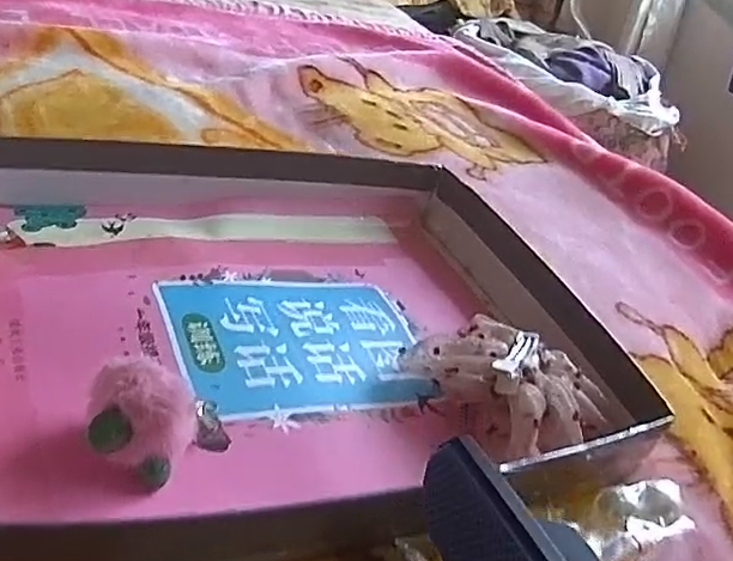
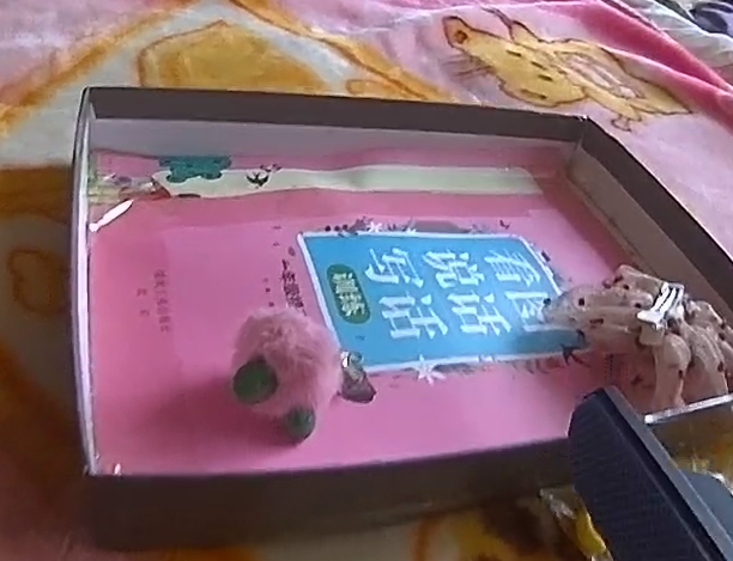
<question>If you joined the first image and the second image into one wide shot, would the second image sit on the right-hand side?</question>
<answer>No.</answer>
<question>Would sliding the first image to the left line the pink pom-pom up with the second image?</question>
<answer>No.</answer>
